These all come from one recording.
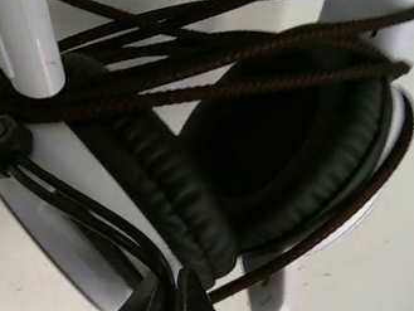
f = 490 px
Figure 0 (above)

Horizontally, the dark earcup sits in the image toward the left.
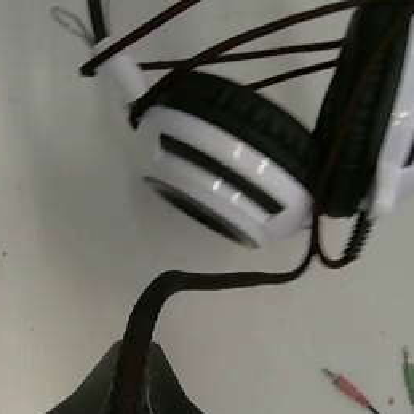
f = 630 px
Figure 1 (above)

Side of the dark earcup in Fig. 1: right.
